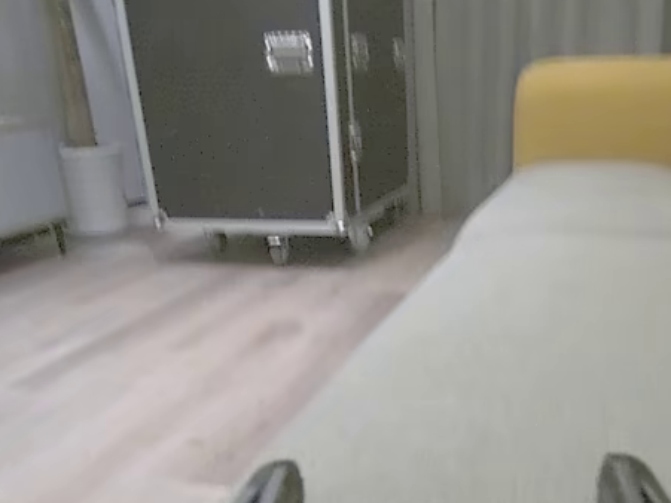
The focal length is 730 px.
straight-line distance the black wheeled case located at [259, 37] to the spot at pixel [46, 157]: 0.95 m
estimated 3D distance, the spot at pixel [466, 468] to the spot at pixel [295, 8]: 2.13 m
depth at the black wheeled case located at [259, 37]: 2.54 m
the spot at pixel [295, 8] distance from viewpoint: 2.48 m
the spot at pixel [339, 407] distance from viewpoint: 0.70 m
the spot at pixel [466, 468] or the spot at pixel [310, 314] nearer camera: The spot at pixel [466, 468]
